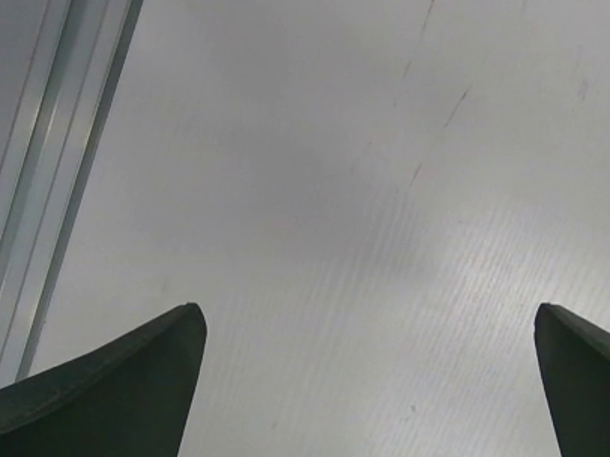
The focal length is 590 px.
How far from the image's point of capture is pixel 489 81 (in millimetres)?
257

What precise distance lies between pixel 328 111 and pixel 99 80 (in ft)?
0.352

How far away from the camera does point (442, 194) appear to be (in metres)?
0.265

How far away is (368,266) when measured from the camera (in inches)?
10.73

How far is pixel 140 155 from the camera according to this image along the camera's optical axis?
27.9cm

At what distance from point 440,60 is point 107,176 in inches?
6.27

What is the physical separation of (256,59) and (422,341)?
15.0 cm

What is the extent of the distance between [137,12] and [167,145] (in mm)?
59

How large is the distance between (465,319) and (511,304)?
2.3cm

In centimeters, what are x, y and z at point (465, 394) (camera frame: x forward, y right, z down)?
(27.6, 7.7, 8.0)

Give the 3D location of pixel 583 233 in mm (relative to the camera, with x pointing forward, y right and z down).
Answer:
(260, 129, 2)

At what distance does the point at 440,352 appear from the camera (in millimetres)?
274

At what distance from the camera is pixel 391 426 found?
0.281 metres

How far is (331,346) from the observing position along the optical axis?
27.9 centimetres

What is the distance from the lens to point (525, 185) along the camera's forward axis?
261mm

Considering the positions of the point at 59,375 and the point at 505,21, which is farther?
the point at 505,21

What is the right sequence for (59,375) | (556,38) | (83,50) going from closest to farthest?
(59,375), (556,38), (83,50)

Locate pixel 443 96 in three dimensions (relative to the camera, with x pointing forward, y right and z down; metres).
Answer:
(0.260, 0.062, -0.059)

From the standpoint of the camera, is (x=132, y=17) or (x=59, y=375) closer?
(x=59, y=375)

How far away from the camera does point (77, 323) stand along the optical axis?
0.291 metres

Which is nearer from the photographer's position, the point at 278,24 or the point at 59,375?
the point at 59,375

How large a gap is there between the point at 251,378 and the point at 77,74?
0.167 metres

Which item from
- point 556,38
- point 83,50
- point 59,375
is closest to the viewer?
point 59,375
